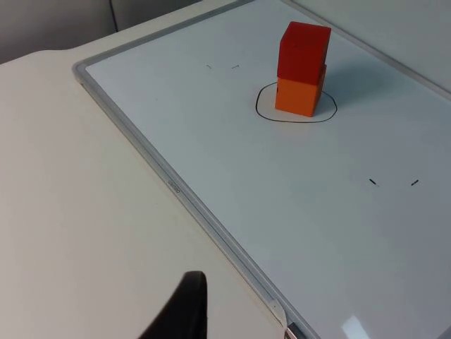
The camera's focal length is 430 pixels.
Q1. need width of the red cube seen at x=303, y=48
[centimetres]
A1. 5.4 cm

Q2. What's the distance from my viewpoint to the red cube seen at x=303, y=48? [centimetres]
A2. 49.8 cm

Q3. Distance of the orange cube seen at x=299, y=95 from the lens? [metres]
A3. 0.545 m

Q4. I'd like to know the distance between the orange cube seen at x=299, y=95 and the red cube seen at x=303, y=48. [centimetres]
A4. 6.5 cm

